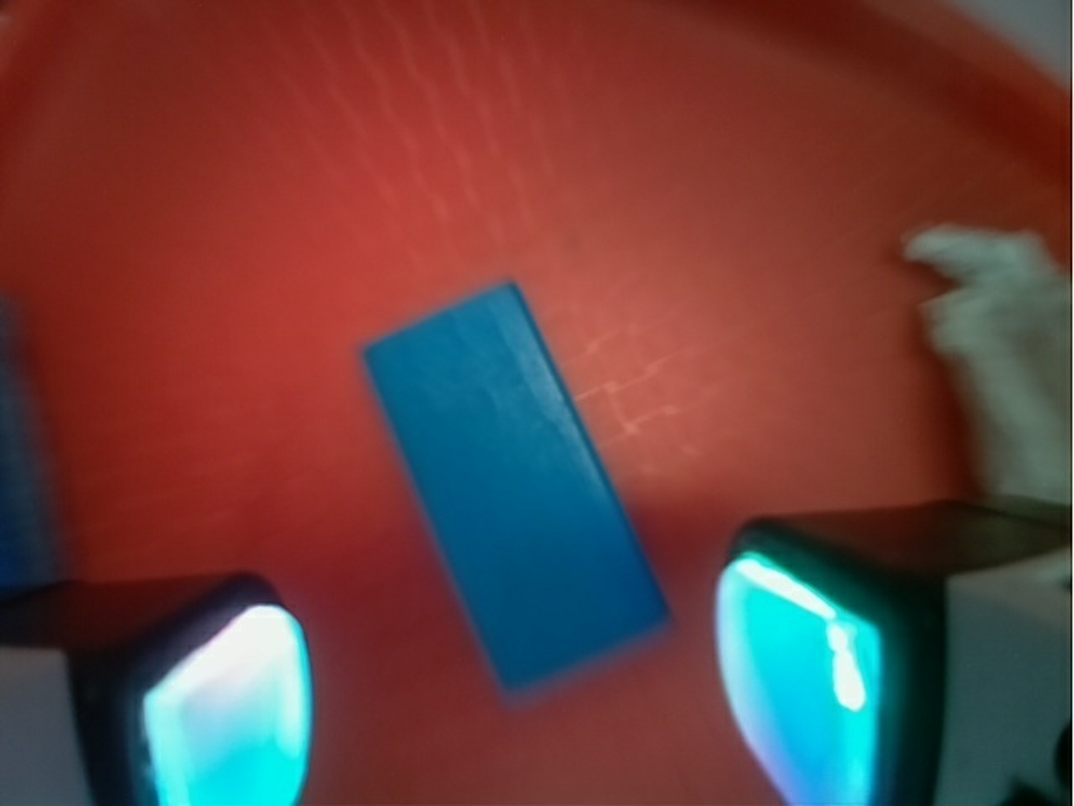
So how long's the blue block near [542, 554] (mm)? A rough figure will do.
About 66 millimetres

Tell me the width of the blue block near [542, 554] in the real world. Use mm. A rough figure will do.
About 31 millimetres

what is distance of the blue block near [542, 554] to the camera
Use mm. A rough figure will do.
About 96 millimetres

